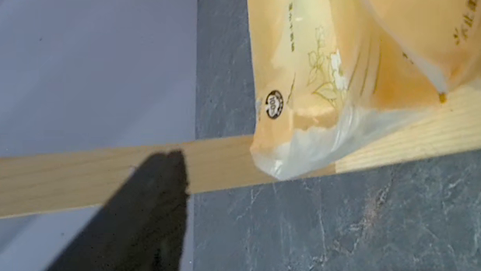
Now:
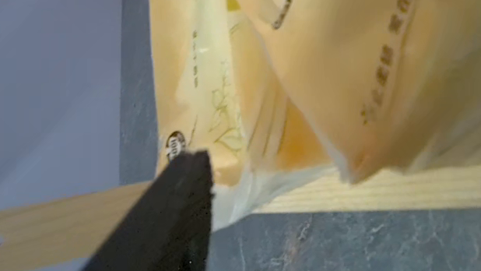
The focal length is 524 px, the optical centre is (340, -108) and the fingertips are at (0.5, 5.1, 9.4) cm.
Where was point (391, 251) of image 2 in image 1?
[467, 203]
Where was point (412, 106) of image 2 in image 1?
out of view
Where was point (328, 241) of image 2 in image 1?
[407, 201]
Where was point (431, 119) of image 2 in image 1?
out of view
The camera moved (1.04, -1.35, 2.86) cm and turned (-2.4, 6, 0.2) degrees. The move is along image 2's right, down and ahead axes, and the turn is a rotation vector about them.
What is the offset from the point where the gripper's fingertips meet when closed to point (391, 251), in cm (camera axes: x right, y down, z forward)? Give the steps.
Same point in image 1: (467, 203)
Lens distortion: small
Without the rotation = (467, 203) rotated by (2.4, -6, -0.2) degrees = (409, 168)
Parallax in y = 168 - 251 = -83 px
Pixels from centre = 168 - (-108) = 276 px
Depth = (focal length * move down - pixels from centre * move ahead) / parallax = (524 * (-1.35) - 276 * 2.86) / (-83) = (-707.4 - 789.36) / (-83) = -1496.76 / (-83) = 18.0 cm
Right of the camera ~ 1.8 cm
Down from the camera ~ 11.5 cm
Offset = (right, down, depth) - fingertips = (1.8, 11.5, 18.0) - (0.5, 5.1, 9.4) = (1.3, 6.4, 8.6) cm
Would closing now pinch that exact spot? no
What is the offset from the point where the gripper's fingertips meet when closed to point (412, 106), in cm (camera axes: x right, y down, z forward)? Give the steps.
Same point in image 1: out of view, so can't triangulate
Depth ~ 9.6 cm
Right of the camera ~ 1.3 cm
Down from the camera ~ 3.6 cm
Offset = (right, down, depth) - fingertips = (1.3, 3.6, 9.6) - (0.5, 5.1, 9.4) = (0.8, -1.5, 0.2) cm
Would closing now pinch that exact spot? maybe
